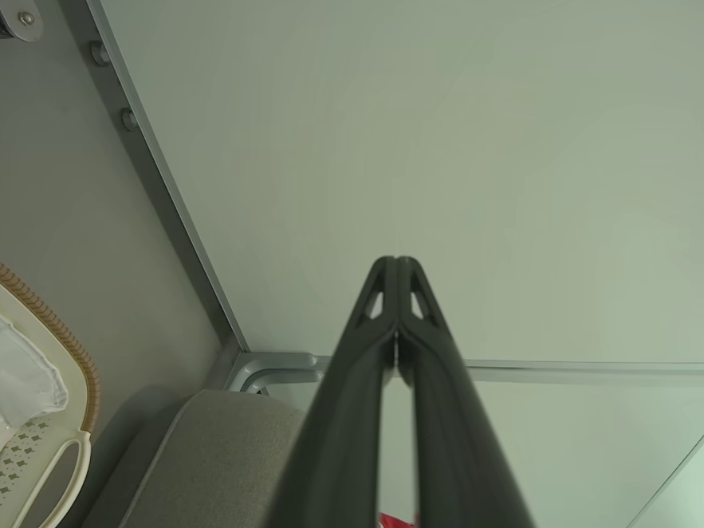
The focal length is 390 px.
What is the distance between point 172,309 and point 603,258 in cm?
79.7

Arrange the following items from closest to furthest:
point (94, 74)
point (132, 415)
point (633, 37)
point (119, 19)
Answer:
point (633, 37)
point (119, 19)
point (94, 74)
point (132, 415)

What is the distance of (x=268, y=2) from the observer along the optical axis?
1.567ft

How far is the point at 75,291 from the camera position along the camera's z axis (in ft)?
1.91

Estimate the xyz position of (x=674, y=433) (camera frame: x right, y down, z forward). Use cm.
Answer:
(75.6, 40.2, 84.1)

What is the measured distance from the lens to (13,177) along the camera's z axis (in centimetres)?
49.4

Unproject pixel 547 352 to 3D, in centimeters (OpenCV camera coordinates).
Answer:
(40.6, 18.5, 77.8)

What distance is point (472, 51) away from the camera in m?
0.47

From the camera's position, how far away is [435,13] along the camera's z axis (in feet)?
1.48

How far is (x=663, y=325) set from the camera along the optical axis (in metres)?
0.68

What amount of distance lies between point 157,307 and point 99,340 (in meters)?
0.14

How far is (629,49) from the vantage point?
1.396 ft

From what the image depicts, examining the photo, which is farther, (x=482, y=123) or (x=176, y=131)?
(x=176, y=131)

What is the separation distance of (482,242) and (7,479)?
2.201 feet

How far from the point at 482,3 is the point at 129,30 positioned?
18.46 inches

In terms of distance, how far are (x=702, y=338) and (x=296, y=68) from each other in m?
0.87

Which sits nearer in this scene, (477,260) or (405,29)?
(405,29)

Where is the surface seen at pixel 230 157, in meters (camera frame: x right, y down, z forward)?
(-0.190, -0.170, 0.624)

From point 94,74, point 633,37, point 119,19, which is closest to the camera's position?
point 633,37

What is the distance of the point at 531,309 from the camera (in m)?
0.71

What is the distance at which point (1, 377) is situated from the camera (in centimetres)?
40.3

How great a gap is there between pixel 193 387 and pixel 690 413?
1.08 meters

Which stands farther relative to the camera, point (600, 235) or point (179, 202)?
point (179, 202)
